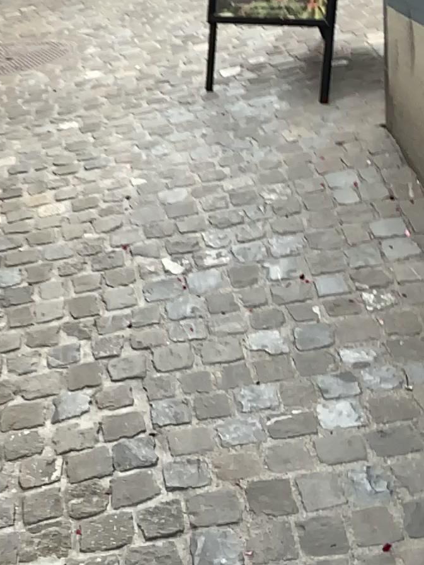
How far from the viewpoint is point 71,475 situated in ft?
6.92

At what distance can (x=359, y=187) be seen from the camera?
3.01 metres

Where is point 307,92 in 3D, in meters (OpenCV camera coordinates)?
(0.36, -0.70, 3.71)

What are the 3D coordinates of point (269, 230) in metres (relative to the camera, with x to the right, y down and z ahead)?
(0.16, -0.15, 2.87)

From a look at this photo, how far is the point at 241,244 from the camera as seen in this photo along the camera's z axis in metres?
2.82

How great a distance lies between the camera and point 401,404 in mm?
2199

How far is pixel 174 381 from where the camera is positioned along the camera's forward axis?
7.71ft

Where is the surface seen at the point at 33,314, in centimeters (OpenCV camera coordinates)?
(-47, 9, 264)

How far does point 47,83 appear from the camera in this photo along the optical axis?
4.36 metres

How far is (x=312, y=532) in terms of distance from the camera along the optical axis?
6.27 ft

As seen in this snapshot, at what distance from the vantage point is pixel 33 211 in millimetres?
3161

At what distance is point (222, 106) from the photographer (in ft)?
12.2
